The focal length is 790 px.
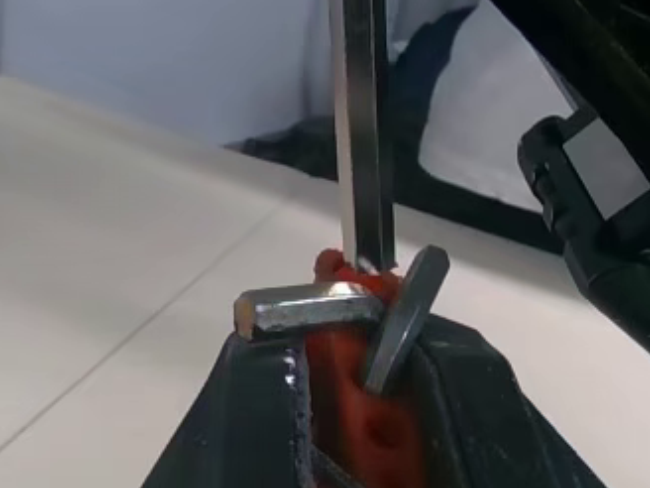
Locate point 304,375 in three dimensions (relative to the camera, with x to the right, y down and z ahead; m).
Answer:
(-0.002, 0.013, 0.077)

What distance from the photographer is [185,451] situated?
6.8 cm

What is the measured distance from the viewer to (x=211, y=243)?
1.727 ft

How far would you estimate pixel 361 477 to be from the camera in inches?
3.03

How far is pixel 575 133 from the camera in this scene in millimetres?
118

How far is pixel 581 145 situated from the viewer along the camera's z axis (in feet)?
0.38

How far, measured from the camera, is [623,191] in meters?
0.11

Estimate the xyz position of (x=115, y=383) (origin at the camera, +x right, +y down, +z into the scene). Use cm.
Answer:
(-10.0, 6.7, 36.7)

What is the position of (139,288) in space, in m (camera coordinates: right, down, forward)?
(-0.108, 0.026, 0.451)

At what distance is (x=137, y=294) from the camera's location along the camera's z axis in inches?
17.55

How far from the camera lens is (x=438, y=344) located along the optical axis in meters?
0.08

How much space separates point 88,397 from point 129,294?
100 millimetres

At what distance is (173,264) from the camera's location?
485 millimetres
